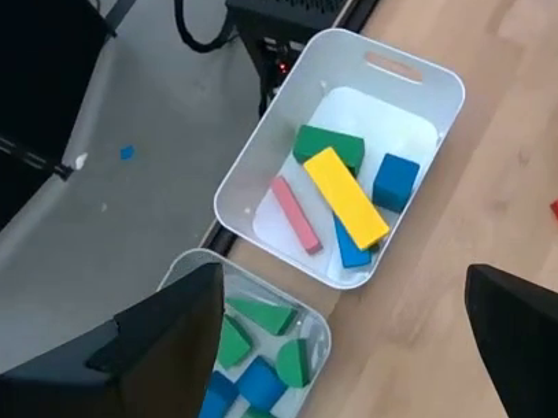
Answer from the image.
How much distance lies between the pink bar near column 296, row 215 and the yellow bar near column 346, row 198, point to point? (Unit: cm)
5.1 cm
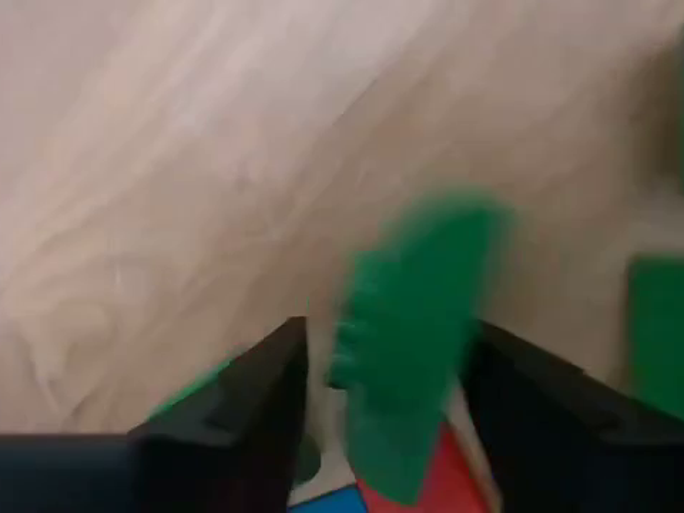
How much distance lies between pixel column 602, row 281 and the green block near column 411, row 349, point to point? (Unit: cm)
5.6 cm
